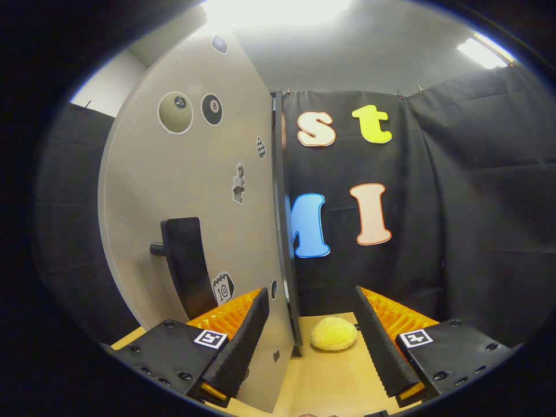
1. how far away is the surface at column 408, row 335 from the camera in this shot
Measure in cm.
about 5.2 centimetres
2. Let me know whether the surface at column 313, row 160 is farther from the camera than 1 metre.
no
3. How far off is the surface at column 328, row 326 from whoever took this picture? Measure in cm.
about 42.6 centimetres
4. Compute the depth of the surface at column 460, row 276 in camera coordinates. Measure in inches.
about 17.5 inches
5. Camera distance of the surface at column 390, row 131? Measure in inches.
about 28.7 inches
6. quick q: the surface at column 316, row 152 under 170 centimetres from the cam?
yes
